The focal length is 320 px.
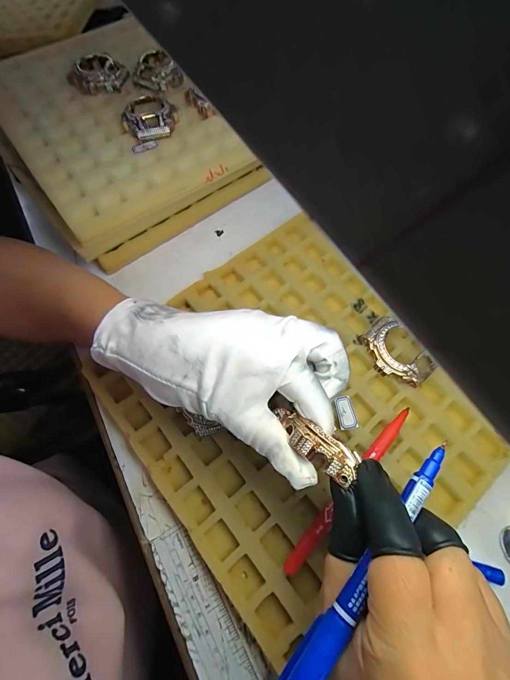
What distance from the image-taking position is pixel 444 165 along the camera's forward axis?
462 mm

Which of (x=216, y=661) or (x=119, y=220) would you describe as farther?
(x=119, y=220)

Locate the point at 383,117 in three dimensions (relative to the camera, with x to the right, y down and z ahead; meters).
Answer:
(0.152, -0.262, 0.379)

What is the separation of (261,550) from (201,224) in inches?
11.32

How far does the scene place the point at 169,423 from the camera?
0.772ft

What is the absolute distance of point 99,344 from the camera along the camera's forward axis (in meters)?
0.179

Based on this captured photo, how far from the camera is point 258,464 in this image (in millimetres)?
224

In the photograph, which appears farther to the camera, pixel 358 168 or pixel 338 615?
pixel 358 168

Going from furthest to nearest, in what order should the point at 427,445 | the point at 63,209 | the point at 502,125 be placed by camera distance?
the point at 502,125 → the point at 63,209 → the point at 427,445

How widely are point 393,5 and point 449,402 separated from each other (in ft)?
1.090

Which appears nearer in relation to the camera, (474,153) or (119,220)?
(119,220)

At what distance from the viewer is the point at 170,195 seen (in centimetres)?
28.5

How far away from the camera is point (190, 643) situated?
196 millimetres

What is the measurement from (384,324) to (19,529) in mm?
279

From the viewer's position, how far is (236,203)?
344 mm

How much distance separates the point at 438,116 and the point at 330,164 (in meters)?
0.151

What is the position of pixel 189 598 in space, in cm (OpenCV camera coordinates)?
(-4.2, 16.4, 20.5)

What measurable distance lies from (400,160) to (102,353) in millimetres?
459

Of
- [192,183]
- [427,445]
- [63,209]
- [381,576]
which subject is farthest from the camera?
[192,183]

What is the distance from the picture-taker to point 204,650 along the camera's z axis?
0.637 ft

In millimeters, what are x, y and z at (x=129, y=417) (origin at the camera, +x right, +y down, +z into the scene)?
(-95, 59, 243)

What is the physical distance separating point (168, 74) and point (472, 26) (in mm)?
321

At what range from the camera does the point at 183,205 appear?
0.304 m
